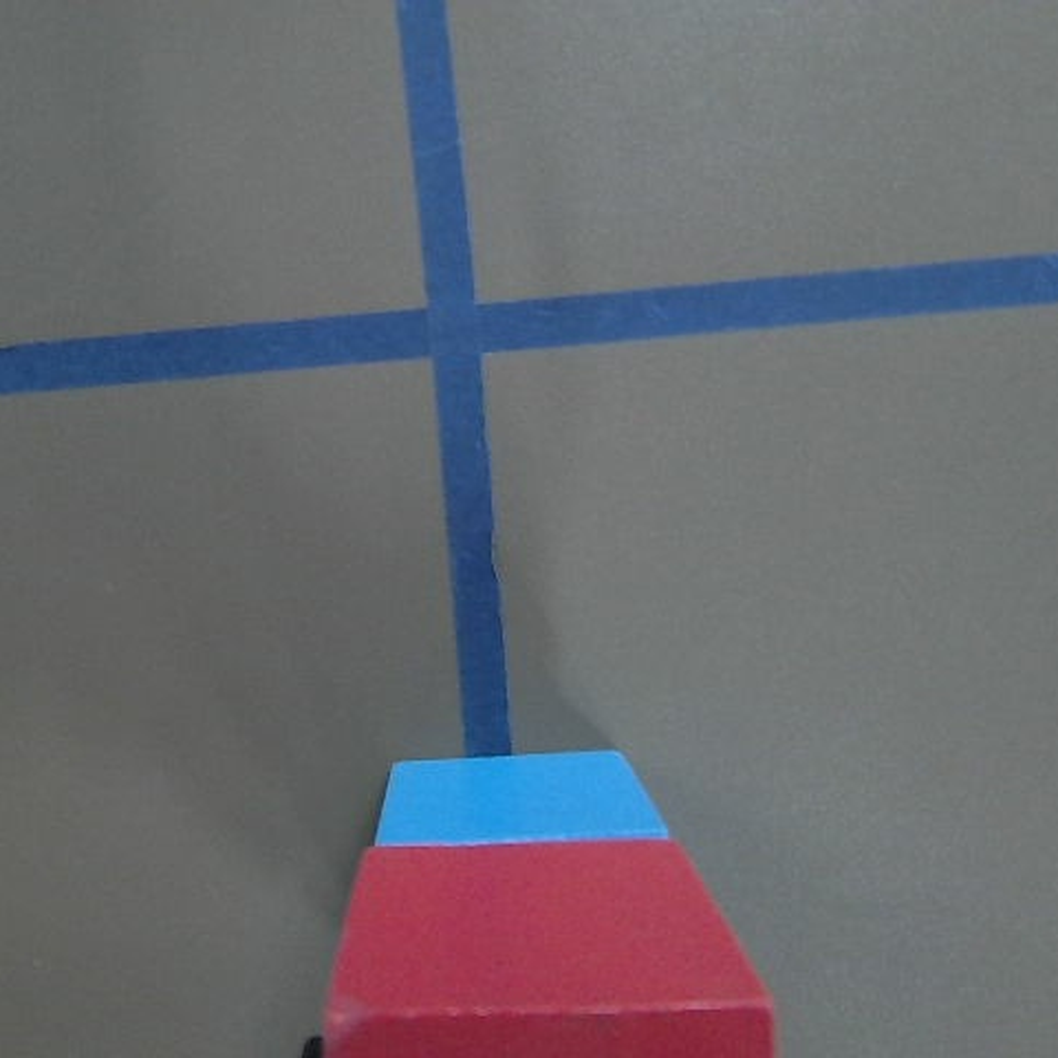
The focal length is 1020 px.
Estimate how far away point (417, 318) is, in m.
0.210
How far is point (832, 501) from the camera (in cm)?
21.2
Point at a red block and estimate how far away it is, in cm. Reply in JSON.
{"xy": [552, 959], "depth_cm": 12.9}
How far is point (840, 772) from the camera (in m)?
0.216
